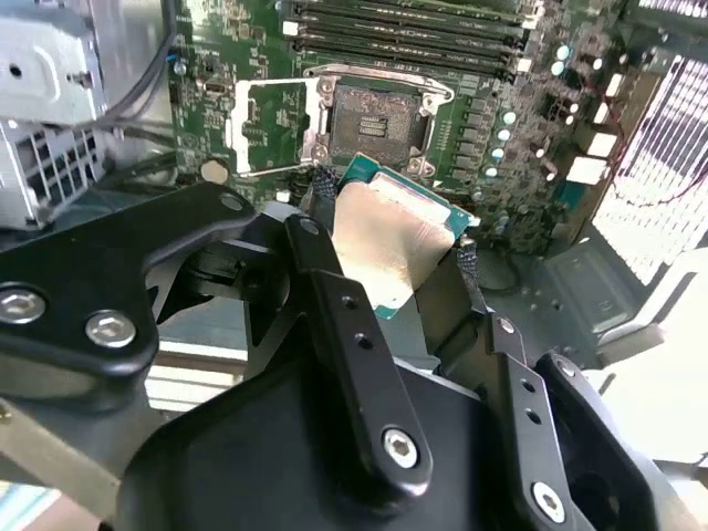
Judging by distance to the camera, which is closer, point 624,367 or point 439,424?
point 439,424

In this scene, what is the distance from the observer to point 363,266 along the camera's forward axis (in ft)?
0.50

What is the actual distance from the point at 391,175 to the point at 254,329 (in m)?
0.06

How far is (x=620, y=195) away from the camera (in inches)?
11.19

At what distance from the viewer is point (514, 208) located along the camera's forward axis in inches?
13.69

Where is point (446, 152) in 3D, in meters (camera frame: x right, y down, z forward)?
(0.069, -0.082, 0.322)

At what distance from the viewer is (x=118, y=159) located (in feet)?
1.15

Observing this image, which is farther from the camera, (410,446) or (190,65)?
(190,65)

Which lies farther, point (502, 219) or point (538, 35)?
point (502, 219)

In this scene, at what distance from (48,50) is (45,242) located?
0.668 ft

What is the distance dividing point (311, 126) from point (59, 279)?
0.26 m

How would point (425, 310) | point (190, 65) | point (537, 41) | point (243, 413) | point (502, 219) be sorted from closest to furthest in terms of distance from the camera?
point (243, 413) → point (425, 310) → point (537, 41) → point (190, 65) → point (502, 219)

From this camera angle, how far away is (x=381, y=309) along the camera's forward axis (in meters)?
0.16

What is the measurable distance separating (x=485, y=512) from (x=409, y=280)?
0.10 metres

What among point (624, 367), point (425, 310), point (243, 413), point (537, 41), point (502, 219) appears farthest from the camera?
point (502, 219)

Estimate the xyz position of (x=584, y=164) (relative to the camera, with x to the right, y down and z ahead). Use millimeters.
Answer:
(157, -67, 295)

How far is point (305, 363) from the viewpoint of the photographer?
76 mm

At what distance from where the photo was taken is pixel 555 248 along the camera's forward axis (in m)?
0.35

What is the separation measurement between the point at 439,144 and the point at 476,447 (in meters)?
0.27

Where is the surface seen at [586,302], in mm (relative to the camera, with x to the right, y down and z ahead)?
(147, 25, 273)

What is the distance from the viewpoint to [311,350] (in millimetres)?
81

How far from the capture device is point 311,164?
1.071ft

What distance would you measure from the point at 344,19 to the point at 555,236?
0.21 metres
